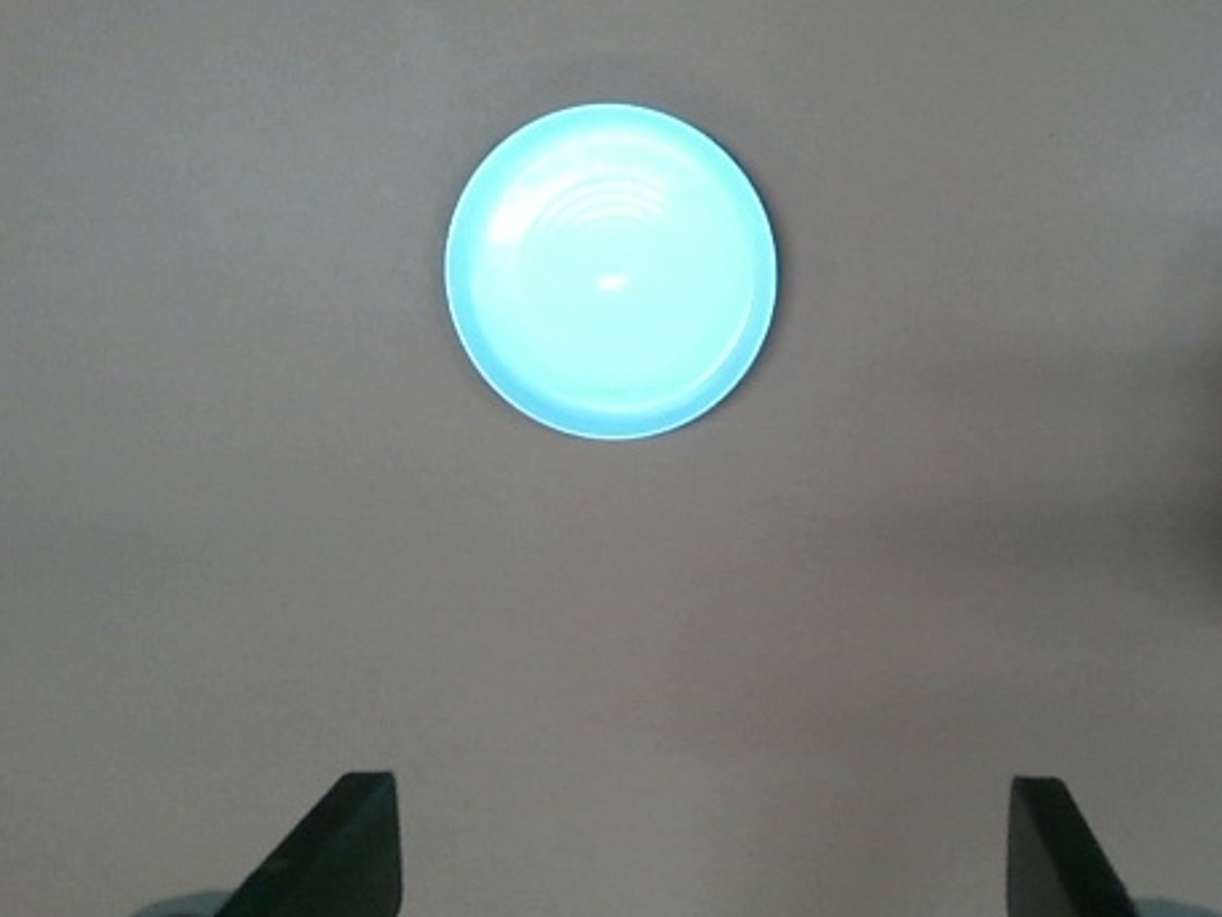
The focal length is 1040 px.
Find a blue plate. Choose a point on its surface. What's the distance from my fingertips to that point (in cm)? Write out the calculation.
Where the fingertips would meet: pixel (702, 836), depth: about 16.4 cm
Blue plate: pixel (608, 252), depth: about 59.0 cm
Forward = object depth - fingertip depth = 59.0 - 16.4 = 42.6 cm
Right of the fingertips: about -8.0 cm
Down from the fingertips: about -17.2 cm
Distance = sqrt(forward^2 + right^2 + down^2) = sqrt(42.6^2 + (-8.0)^2 + (-17.2)^2) = 46.6 cm
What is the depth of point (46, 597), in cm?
63.4
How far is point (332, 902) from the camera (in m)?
0.13
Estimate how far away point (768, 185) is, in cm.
58.7
